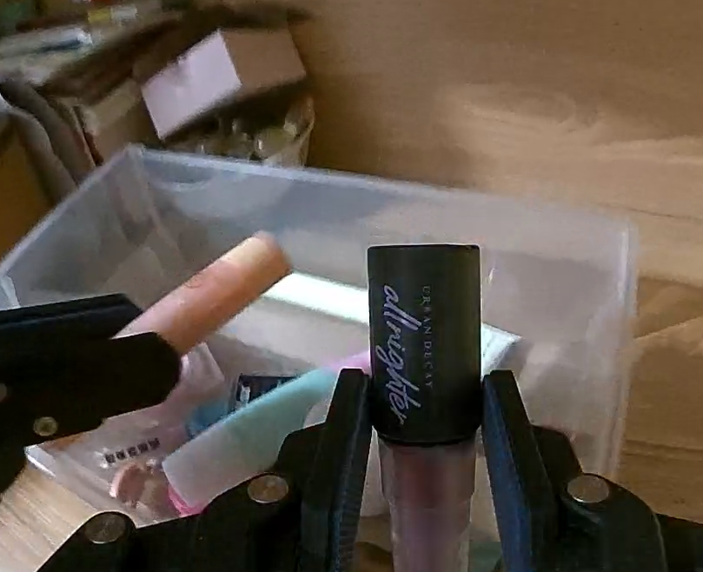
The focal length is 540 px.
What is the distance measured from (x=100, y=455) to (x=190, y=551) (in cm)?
16.1

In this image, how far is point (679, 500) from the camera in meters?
0.170

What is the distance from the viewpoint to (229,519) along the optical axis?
2.99 inches

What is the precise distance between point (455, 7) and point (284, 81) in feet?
0.355

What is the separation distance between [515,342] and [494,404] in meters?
0.138

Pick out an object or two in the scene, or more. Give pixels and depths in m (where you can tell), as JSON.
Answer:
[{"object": "clear bin", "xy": [606, 306]}, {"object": "gloss tube", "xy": [232, 289], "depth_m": 0.142}, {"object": "black cap", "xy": [425, 341], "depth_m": 0.111}]

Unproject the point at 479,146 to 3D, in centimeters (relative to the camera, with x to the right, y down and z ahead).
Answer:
(7.6, -8.4, 30.8)

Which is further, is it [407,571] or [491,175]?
[491,175]

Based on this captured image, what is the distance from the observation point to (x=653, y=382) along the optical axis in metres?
0.210

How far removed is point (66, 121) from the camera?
278mm

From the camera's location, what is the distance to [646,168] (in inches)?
10.56

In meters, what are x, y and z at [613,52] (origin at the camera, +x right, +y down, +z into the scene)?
(0.133, -0.120, 0.234)

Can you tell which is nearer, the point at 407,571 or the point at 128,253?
the point at 407,571

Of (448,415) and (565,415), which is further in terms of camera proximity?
(565,415)

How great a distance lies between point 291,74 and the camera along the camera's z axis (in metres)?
0.304

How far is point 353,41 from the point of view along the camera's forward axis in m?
0.294

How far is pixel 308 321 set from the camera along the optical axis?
0.878 feet

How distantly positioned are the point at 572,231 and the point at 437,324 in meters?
0.104
